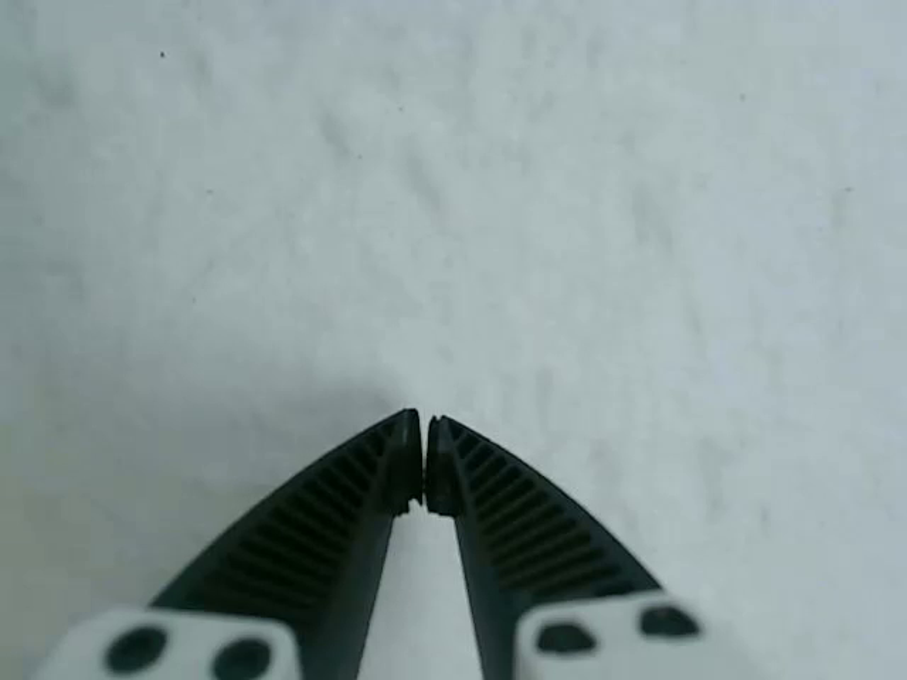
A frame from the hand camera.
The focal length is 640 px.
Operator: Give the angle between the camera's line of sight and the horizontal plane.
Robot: Roughly 82°
